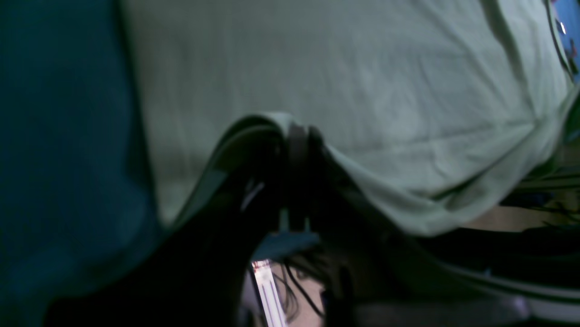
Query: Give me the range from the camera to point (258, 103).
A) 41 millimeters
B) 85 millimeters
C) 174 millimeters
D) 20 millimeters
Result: C
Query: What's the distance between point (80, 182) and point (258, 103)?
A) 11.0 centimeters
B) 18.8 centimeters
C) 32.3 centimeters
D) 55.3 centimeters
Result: A
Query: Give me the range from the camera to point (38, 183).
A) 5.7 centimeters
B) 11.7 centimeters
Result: B
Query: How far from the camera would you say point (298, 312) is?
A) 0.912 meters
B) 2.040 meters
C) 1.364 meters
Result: A
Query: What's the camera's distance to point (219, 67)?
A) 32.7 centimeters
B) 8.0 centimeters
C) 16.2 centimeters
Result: C
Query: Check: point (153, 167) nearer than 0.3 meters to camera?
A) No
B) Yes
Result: B
